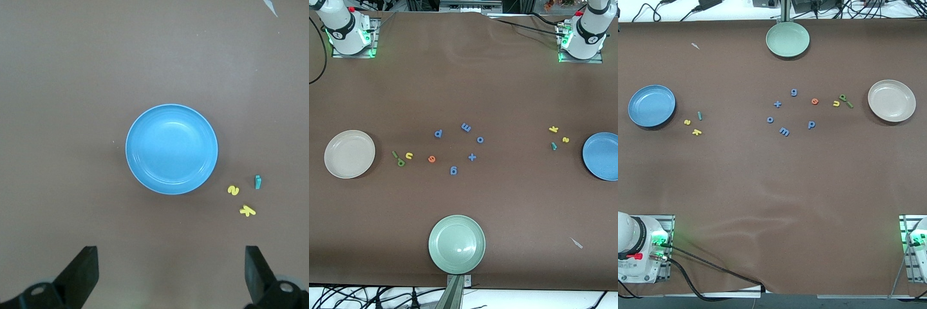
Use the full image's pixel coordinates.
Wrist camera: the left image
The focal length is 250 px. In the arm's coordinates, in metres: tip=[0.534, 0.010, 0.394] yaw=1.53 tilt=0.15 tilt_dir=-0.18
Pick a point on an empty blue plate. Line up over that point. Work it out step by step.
Empty blue plate: pixel (171, 149)
Spot straight below the gripper: (187, 143)
Offset right in the picture ≈ -0.037 m
Offset up in the picture ≈ -0.012 m
Picture right, in the arm's axes = (cos(yaw), sin(yaw)) = (cos(1.53), sin(1.53)) = (0.041, 0.999)
Picture up, in the arm's axes = (-sin(yaw), cos(yaw)) = (-0.999, 0.041)
Move = offset right × picture right + offset up × picture up = -0.037 × (0.041, 0.999) + (-0.012) × (-0.999, 0.041) = (0.010, -0.037) m
New position = tip + move = (0.534, 0.010) + (0.010, -0.037) = (0.544, -0.027) m
Distance to move = √(0.010² + (-0.037)²) = 0.038 m
Lined up to begin with (within 0.02 m)? 0.038 ≥ 0.02, so no
